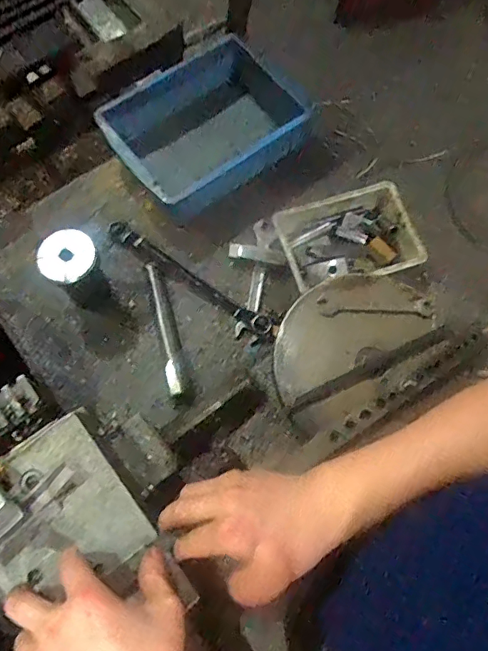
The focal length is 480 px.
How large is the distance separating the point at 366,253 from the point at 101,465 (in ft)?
1.438

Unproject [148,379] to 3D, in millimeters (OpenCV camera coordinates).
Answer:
(-120, 67, 611)

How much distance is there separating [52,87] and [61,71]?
2.7cm

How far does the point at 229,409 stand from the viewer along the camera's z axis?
1.639 feet

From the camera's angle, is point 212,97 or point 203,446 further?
point 212,97

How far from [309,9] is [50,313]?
53.3cm

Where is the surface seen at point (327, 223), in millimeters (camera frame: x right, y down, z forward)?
(112, -137, 651)

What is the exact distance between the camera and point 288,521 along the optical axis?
0.324m

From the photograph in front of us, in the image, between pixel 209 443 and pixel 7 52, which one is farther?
pixel 7 52

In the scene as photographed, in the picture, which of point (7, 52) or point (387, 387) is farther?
point (7, 52)

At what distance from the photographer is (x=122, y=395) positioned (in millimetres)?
607

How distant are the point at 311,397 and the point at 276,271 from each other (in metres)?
0.238

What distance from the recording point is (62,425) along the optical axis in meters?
0.400

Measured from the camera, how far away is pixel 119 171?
0.683 metres

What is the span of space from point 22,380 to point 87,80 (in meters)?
0.548

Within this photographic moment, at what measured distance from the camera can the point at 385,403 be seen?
1.476 feet

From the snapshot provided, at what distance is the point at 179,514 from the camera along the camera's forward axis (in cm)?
35.3

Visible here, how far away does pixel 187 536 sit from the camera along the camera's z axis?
34.6cm

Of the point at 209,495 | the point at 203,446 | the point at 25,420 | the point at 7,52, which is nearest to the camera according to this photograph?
the point at 209,495

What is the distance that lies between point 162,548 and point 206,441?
136 mm

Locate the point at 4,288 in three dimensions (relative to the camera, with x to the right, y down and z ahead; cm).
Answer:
(-30.9, -4.7, 62.6)

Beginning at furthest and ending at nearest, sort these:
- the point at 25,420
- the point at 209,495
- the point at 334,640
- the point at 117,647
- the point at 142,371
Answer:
the point at 142,371 → the point at 25,420 → the point at 334,640 → the point at 209,495 → the point at 117,647

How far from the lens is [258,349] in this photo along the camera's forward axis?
2.051 feet
